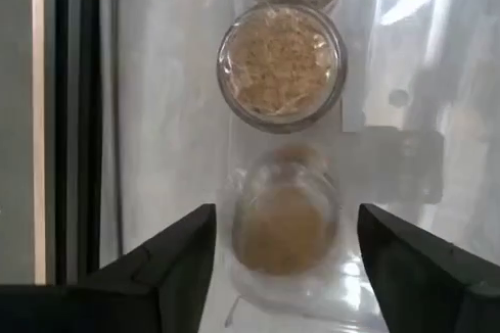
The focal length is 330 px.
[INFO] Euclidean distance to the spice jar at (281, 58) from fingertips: 52 mm.
